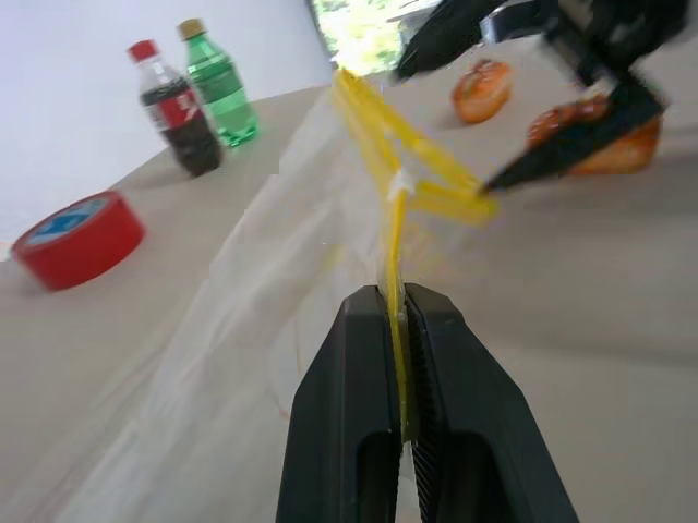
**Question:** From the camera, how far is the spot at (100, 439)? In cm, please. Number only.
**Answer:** 22.7

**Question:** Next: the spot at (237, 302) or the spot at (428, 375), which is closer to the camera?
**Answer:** spot at (428, 375)

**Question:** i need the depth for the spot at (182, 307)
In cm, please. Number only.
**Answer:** 30.9

